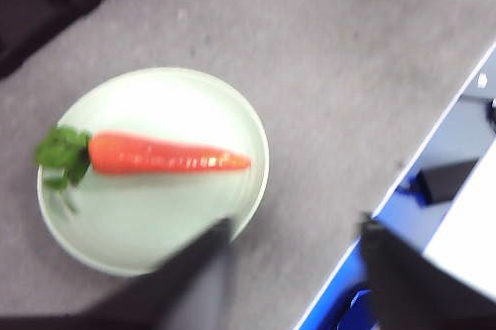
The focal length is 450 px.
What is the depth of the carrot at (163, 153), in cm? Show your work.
Physical size ≈ 12.4 cm
Opposite edges: (89, 153), (233, 153)
Size in pixels = 233 − 89 = 144 px
Depth = focal length × physical size ÷ size in pixels = 450 × 12.4 ÷ 144 = 38.8 cm
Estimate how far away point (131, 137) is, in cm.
40.9
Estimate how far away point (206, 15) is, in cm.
51.4
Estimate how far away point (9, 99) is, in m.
0.458
